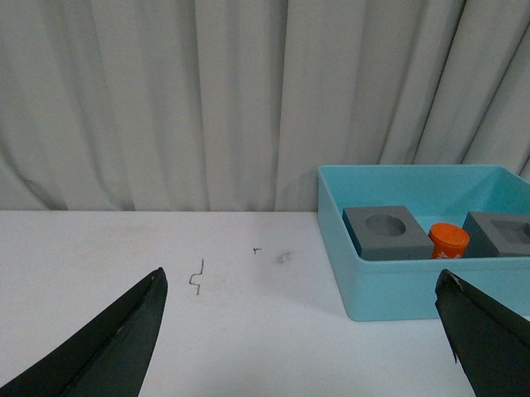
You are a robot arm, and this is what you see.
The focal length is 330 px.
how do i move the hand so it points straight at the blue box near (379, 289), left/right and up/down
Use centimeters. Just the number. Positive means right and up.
11.6, -19.1
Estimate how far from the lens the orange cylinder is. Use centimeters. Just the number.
40.6
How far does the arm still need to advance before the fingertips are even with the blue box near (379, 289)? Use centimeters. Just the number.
18.5
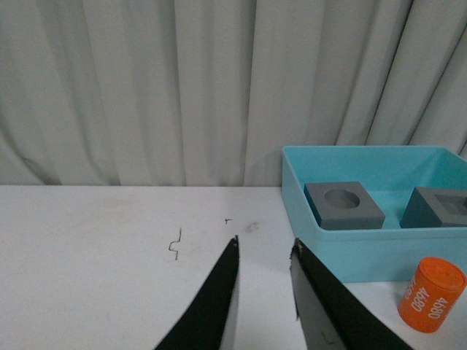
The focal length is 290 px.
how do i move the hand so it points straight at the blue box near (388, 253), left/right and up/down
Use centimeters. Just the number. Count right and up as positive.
18.4, -19.0
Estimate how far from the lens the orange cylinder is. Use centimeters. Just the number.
30.5
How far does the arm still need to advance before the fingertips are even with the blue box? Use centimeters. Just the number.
18.7
